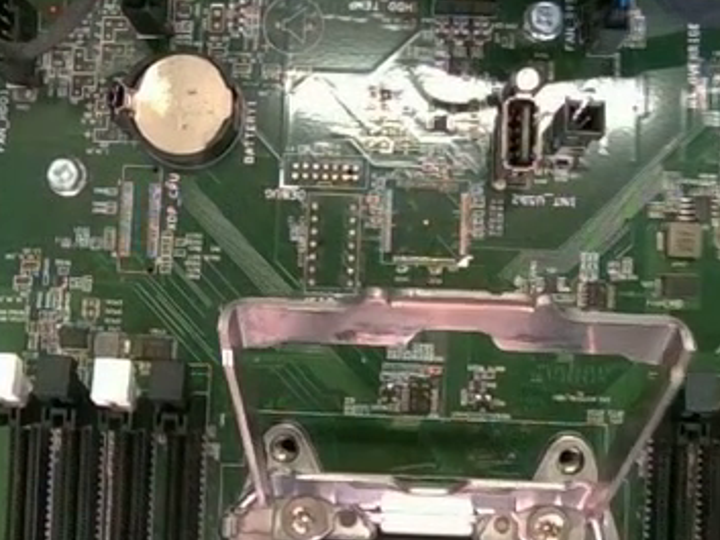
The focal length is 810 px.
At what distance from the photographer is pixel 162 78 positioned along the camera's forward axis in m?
0.163

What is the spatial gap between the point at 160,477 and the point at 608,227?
0.336 ft

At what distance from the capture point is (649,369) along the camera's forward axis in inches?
6.24

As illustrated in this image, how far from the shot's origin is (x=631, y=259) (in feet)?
0.531

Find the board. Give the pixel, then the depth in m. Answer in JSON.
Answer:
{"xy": [143, 296], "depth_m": 0.164}

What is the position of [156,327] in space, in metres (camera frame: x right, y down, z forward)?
(-0.041, 0.012, 0.163)

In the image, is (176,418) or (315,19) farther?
(315,19)

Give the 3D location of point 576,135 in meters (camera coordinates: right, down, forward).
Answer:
(0.042, -0.026, 0.158)

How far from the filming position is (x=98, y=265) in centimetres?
16.5

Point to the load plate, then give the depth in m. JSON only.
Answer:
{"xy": [447, 327], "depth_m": 0.159}

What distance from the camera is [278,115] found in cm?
16.7

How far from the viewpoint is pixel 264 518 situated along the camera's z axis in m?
0.156

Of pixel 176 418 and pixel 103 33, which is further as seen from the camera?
pixel 103 33

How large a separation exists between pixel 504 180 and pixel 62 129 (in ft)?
0.297

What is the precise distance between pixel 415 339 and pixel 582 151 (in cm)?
5.1

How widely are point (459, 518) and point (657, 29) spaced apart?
0.349 feet

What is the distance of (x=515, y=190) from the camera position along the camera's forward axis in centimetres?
16.4

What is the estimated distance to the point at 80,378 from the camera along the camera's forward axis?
0.489 ft
